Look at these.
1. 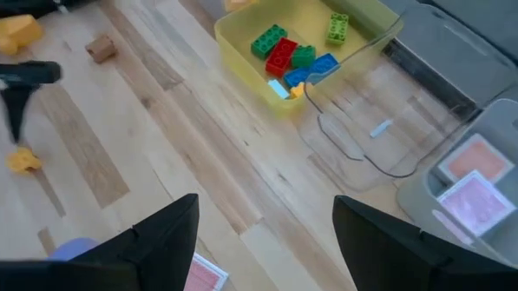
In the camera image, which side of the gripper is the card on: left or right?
Right.
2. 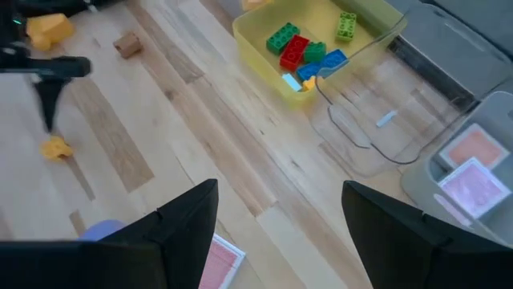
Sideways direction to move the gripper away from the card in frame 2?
Left.
